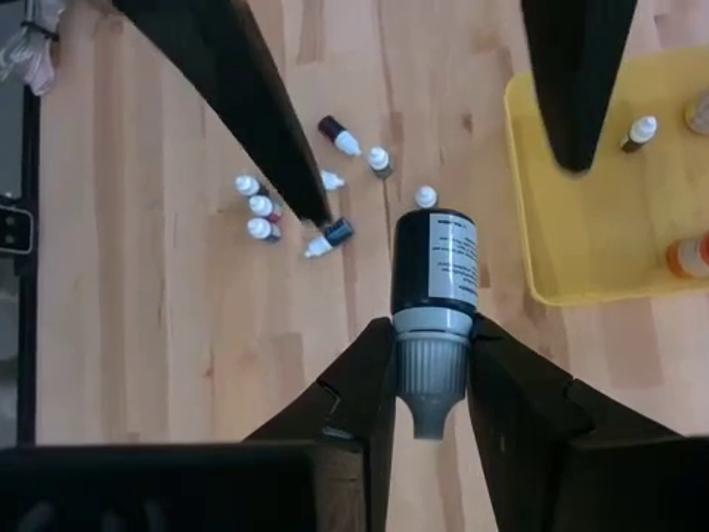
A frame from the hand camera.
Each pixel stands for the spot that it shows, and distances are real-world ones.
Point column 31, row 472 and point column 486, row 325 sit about 0.083 metres from each other.
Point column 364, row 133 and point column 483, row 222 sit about 0.142 metres from each other.
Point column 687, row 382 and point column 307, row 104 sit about 0.422 metres from each other.
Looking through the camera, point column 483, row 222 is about 0.425 metres away.
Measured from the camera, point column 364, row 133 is 0.459 metres away.
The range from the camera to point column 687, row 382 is 0.374 metres.
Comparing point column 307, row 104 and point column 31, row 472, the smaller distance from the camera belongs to point column 31, row 472.
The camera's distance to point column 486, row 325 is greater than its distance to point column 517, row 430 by 0.024 metres.
